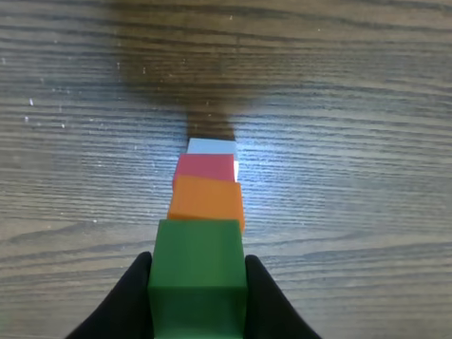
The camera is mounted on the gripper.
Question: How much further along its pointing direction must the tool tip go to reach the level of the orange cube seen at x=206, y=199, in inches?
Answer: 0.9 inches along the approach axis.

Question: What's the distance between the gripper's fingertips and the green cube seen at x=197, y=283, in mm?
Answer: I'd put it at 21 millimeters.

